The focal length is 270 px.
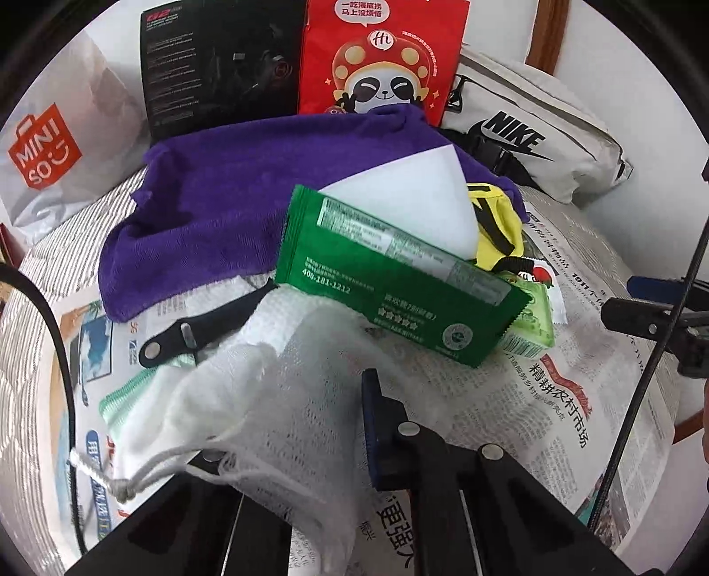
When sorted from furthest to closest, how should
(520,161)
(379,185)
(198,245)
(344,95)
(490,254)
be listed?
1. (520,161)
2. (344,95)
3. (490,254)
4. (198,245)
5. (379,185)

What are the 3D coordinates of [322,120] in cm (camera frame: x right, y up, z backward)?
(-3.5, 23.6, -28.3)

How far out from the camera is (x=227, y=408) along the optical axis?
0.100m

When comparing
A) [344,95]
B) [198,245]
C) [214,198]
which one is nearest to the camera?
[198,245]

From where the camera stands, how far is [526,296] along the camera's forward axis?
11.4 cm

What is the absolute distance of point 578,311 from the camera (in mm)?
182

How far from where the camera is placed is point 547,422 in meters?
0.117

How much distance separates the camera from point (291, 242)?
0.430ft

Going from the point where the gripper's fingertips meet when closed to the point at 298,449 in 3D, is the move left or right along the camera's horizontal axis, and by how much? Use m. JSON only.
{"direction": "left", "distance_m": 0.017}

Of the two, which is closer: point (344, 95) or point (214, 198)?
point (214, 198)

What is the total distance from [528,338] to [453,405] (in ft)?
0.196

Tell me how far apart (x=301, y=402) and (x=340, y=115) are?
1.128 ft

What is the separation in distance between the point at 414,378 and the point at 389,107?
0.355 m

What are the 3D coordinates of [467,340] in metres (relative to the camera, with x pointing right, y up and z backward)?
(0.063, -0.017, -0.135)

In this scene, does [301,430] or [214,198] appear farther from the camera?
[214,198]

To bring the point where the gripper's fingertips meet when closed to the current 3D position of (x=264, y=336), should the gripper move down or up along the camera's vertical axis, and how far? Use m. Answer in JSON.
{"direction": "up", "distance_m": 0.021}

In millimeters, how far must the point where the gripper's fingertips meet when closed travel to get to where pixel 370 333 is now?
28

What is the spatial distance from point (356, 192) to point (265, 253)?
2.91 inches

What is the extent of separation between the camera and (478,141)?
0.327m

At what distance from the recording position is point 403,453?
0.073 meters

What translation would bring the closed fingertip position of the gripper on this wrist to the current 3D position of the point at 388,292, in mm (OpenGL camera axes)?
(19, 42, -1)

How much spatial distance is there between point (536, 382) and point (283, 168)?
288 mm

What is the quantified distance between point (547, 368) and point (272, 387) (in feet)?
0.561

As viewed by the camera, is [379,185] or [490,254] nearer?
[379,185]

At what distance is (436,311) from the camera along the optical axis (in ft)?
0.429

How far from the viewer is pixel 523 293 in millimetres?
113

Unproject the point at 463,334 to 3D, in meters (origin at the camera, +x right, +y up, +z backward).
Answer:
(0.059, -0.014, -0.134)
